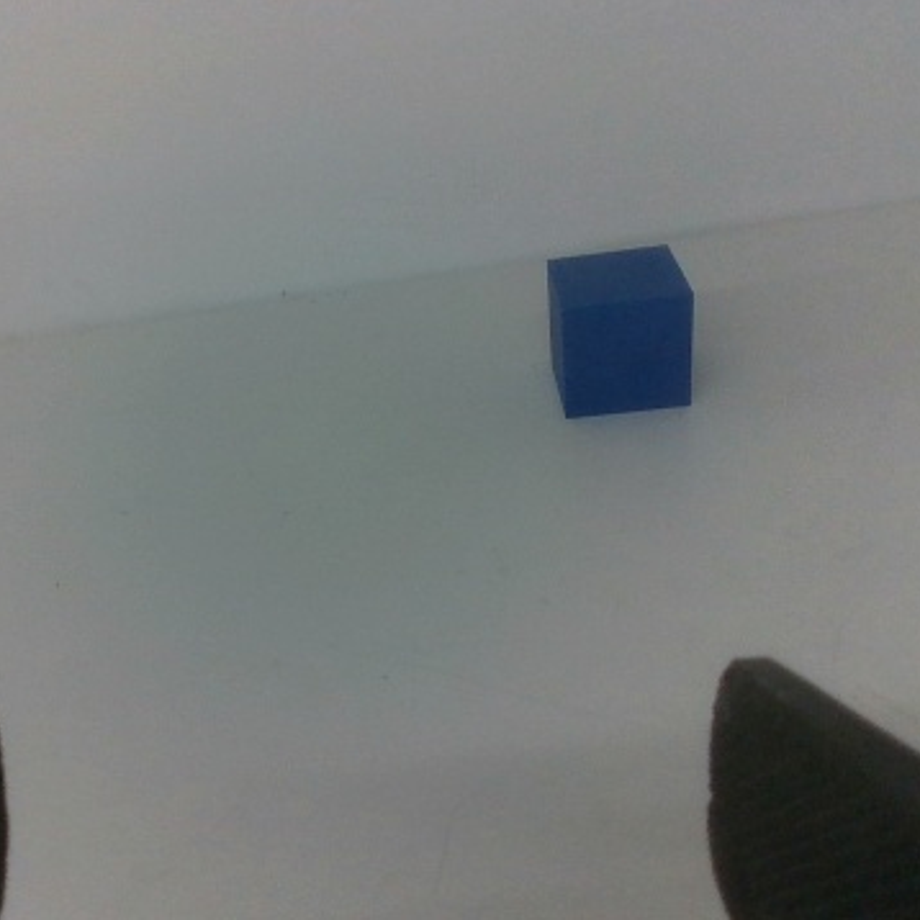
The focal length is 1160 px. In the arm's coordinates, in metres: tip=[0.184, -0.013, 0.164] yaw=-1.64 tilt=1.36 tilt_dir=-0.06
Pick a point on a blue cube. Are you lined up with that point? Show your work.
Blue cube: at (623, 330)
Spot straight below the gripper: below the image
Offset right in the image ≈ 0.103 m
Offset up in the image ≈ 0.316 m
Image right, in the arm's axes = (cos(yaw), sin(yaw)) = (cos(-1.64), sin(-1.64)) = (-0.069, -0.998)
Image up, in the arm's axes = (-sin(yaw), cos(yaw)) = (0.998, -0.069)
Move = offset right · image right + offset up · image up = 0.103 · (-0.069, -0.998) + 0.316 · (0.998, -0.069) = (0.308, -0.125) m
New position = tip + move = (0.184, -0.013) + (0.308, -0.125) = (0.492, -0.138) m
Distance to move = √(0.308² + (-0.125)²) = 0.332 m
Lined up (within 0.02 m)? 0.332 ≥ 0.02, so no
